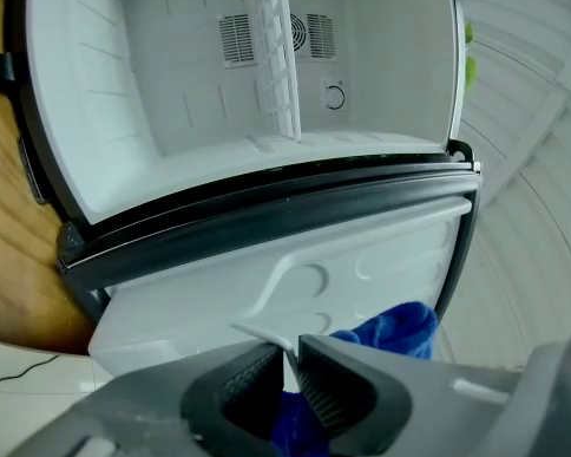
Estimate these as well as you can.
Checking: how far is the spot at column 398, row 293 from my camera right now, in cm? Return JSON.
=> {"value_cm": 19.2}
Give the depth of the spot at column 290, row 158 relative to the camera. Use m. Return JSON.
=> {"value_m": 0.152}
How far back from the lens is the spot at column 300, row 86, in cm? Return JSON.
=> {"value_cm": 28.2}
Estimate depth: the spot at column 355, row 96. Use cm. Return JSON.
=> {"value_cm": 30.5}
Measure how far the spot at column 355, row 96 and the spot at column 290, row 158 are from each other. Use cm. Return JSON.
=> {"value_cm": 29.1}
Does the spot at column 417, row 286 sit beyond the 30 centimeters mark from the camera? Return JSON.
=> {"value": false}
